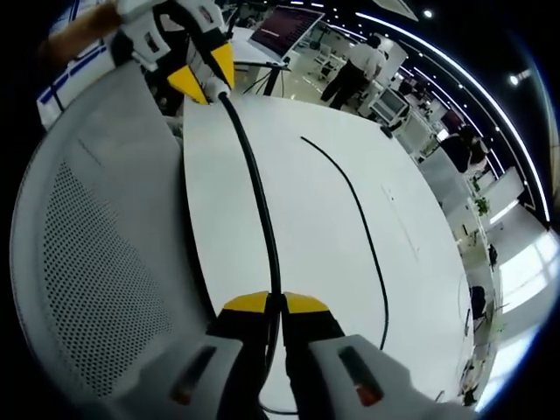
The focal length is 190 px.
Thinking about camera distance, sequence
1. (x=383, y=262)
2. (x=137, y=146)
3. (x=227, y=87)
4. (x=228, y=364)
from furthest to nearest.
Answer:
(x=383, y=262) > (x=137, y=146) > (x=227, y=87) > (x=228, y=364)

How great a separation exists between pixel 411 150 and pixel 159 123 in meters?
2.533

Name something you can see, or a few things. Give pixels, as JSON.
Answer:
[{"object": "black cable", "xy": [260, 195]}]

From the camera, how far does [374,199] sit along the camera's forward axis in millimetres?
495

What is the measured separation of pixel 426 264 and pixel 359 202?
34.8cm

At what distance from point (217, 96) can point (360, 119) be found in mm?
953

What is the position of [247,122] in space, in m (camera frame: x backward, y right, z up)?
(-0.461, -0.091, 0.250)

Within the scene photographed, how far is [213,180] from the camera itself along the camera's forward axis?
33.5cm

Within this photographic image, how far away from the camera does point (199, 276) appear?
0.260m

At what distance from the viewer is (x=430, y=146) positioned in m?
1.708

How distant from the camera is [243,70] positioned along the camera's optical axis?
2.057 meters

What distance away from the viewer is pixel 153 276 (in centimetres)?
17.2

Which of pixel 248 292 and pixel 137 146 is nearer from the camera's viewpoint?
pixel 137 146

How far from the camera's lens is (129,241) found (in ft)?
0.484

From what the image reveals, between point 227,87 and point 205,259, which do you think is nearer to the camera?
point 227,87

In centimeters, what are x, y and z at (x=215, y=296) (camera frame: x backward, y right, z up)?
(-23.9, -9.4, -12.1)

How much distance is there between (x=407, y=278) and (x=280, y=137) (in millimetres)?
522

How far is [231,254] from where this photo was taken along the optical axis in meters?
0.281
